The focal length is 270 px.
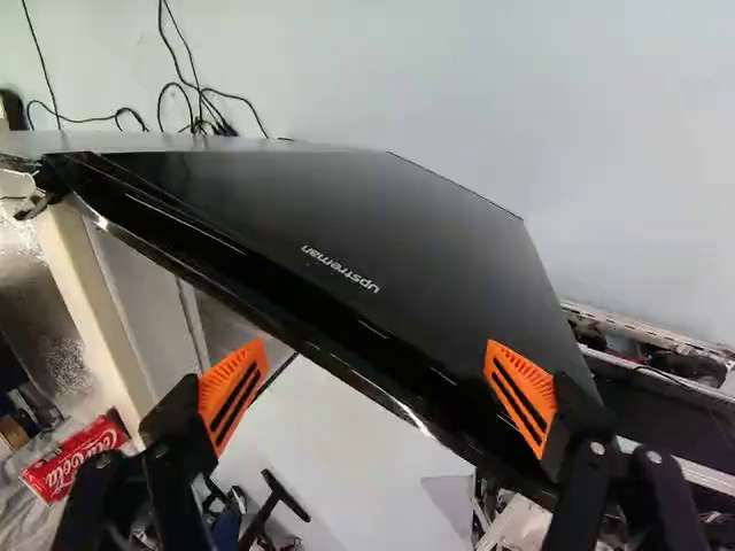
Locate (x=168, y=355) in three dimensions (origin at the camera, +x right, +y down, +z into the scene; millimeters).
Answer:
(-312, 102, 405)

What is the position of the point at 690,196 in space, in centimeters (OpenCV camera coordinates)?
(75.9, -22.0, 64.4)

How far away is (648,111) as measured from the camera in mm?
615

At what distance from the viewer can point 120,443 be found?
1.212 feet

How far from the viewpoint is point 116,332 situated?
11.46 inches

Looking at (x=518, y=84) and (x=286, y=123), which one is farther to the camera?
(x=286, y=123)

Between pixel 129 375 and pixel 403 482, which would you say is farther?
pixel 403 482

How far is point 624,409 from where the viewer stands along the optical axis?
527 millimetres

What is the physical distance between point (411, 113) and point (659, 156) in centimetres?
63.0

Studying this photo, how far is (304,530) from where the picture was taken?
95.97 inches

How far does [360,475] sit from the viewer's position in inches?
66.76

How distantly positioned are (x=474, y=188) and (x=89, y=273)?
33.30 inches

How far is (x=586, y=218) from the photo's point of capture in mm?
748

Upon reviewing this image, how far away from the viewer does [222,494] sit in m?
2.857

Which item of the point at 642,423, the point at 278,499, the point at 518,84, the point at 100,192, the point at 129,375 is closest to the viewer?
the point at 100,192

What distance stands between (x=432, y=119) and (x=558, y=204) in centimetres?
42.9

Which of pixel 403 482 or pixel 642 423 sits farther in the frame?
pixel 403 482

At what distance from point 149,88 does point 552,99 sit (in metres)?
1.468

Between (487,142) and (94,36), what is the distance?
1668 millimetres

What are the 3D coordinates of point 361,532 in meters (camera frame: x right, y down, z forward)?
(-0.129, 1.824, 2.018)

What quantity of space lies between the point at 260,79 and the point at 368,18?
41.2 centimetres

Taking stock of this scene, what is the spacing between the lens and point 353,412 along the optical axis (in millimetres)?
1464

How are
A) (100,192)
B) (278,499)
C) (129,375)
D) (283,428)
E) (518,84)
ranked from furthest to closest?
(278,499), (283,428), (518,84), (129,375), (100,192)
